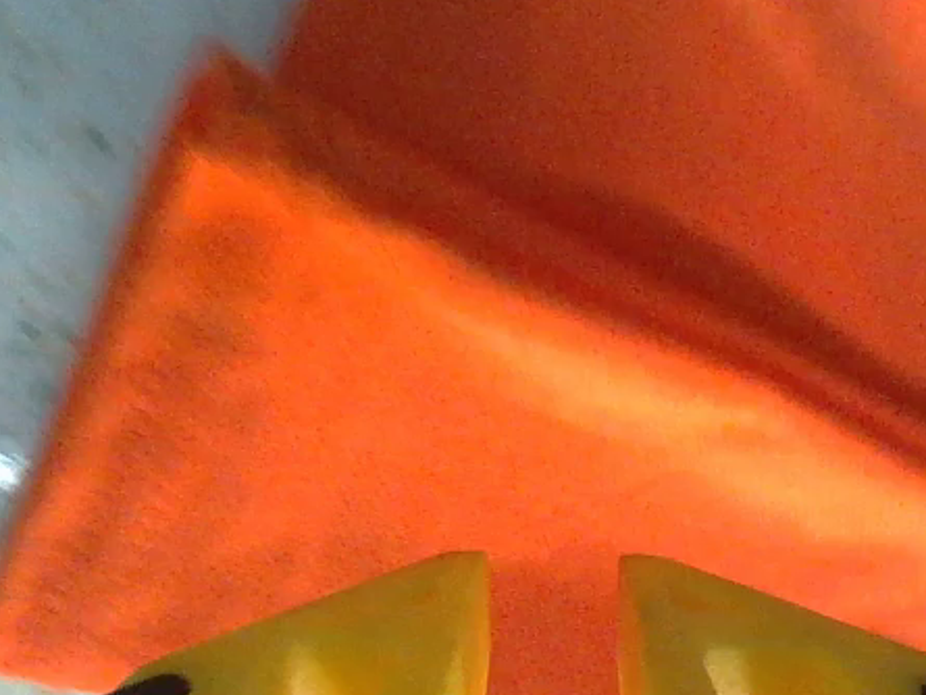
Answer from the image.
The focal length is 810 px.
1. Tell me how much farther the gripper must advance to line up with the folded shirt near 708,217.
approx. 7.1 centimeters
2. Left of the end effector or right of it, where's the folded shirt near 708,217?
right
